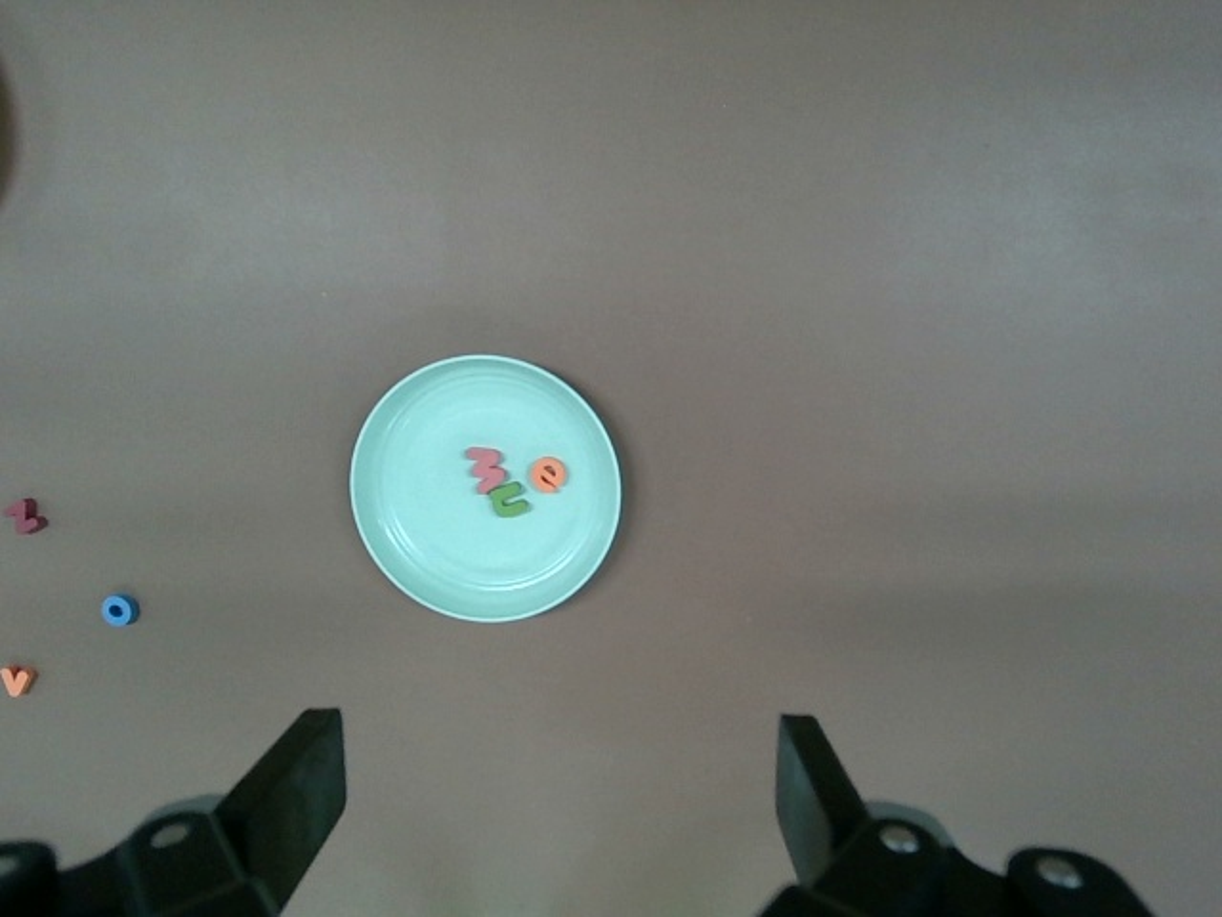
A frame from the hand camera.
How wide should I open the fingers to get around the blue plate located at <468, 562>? 19.9 centimetres
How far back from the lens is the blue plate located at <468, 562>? 56.7 centimetres
